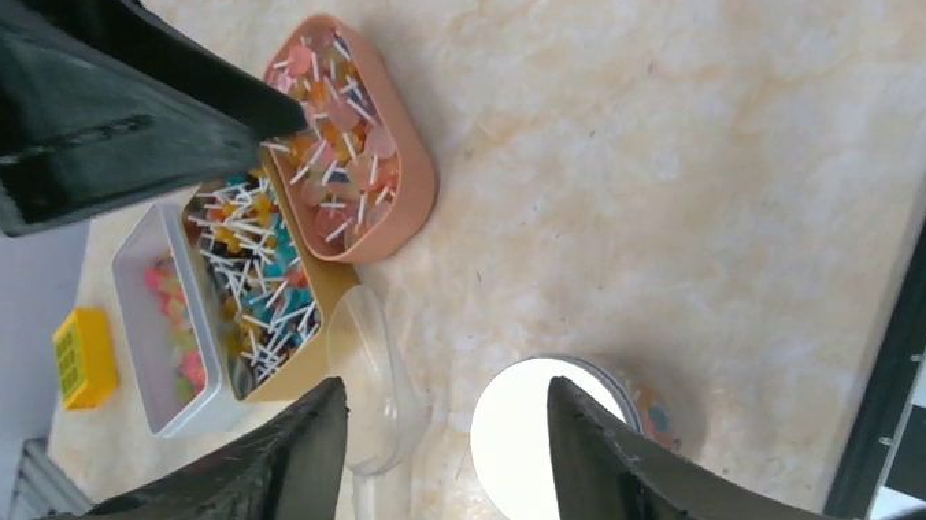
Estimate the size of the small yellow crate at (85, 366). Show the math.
Physical size: about 11.2 cm
Opposite edges: (77, 308), (92, 406)
Apparent size = sqrt((92 - 77)^2 + (406 - 308)^2) = 99 px
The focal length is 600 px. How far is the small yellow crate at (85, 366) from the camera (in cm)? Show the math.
Distance from the camera = focal length * physical size / apparent size = 600 * 11.2 / 99 = 67.9 cm
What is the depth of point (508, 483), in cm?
28.2
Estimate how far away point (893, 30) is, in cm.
26.6
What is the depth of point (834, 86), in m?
0.278
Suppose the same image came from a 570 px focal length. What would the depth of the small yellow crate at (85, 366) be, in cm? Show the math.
Distance from the camera = focal length * physical size / apparent size = 570 * 11.2 / 99 = 64.5 cm
